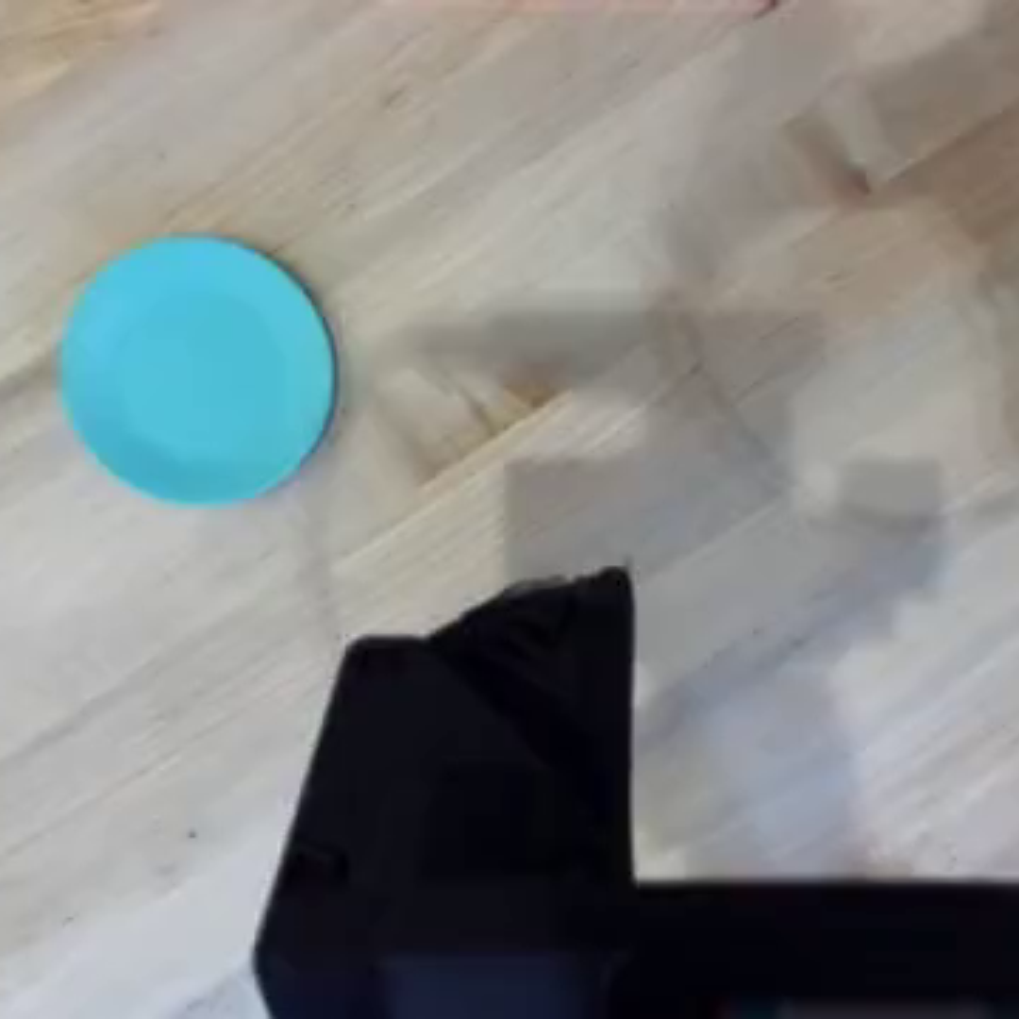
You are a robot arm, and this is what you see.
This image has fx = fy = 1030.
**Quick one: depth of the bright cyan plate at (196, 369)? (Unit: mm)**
Somewhere near 447 millimeters.

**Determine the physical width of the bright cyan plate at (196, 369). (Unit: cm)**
Something like 12.0 centimeters.

